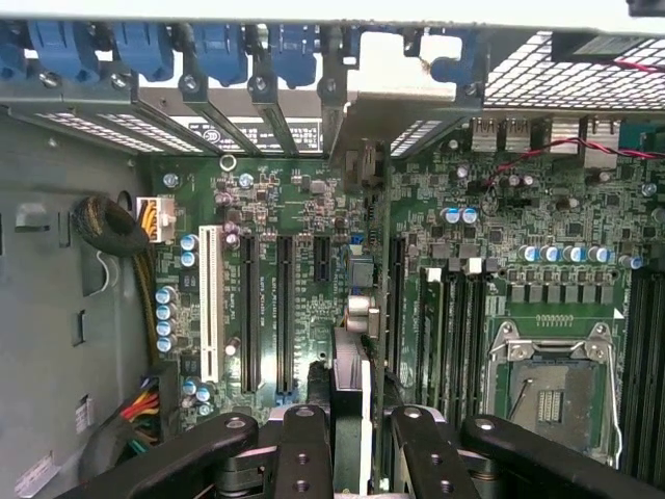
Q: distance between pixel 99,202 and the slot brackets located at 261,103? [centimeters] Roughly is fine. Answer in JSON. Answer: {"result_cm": 9}
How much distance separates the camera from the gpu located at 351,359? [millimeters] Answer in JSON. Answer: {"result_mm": 133}
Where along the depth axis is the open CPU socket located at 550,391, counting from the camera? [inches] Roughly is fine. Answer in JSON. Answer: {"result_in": 9}
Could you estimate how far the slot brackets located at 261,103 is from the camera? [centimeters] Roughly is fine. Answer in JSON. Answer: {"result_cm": 12}
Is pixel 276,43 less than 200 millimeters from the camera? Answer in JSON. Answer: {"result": true}
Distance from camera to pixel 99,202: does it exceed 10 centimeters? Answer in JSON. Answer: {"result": true}
